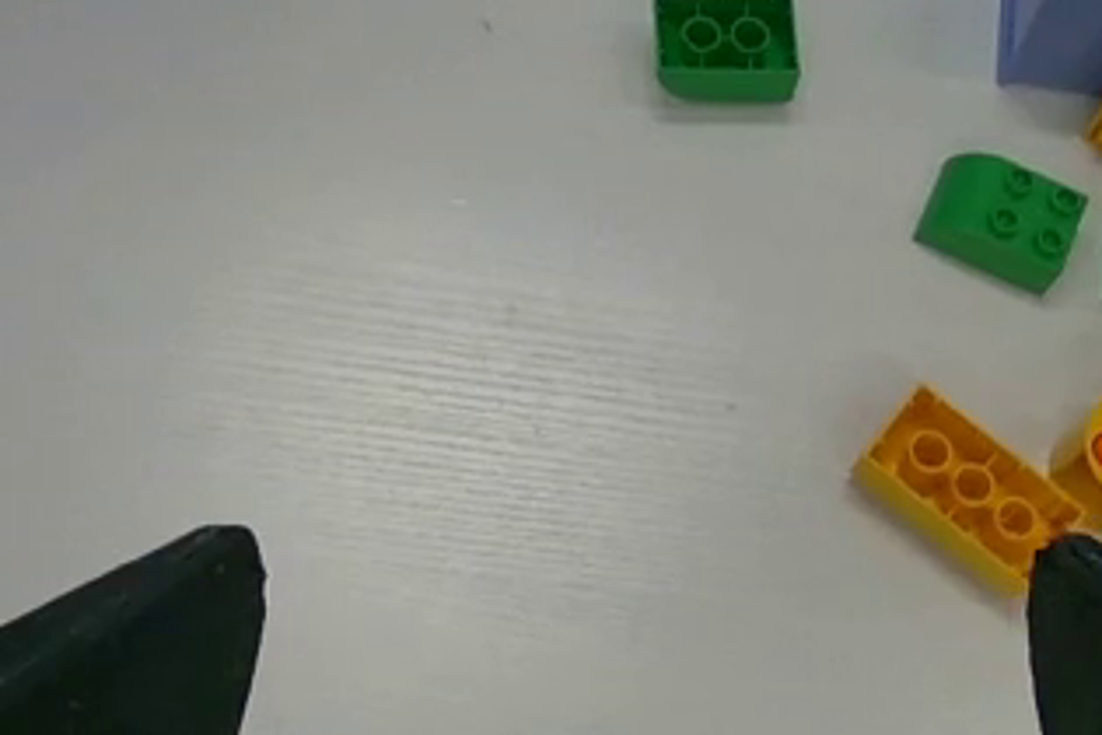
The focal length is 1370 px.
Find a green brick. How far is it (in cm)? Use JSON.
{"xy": [725, 43], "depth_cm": 44.6}
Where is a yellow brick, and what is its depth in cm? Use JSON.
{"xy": [970, 484], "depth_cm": 41.2}
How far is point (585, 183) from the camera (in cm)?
44.7
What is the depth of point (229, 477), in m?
0.403
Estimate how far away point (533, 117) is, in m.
0.453
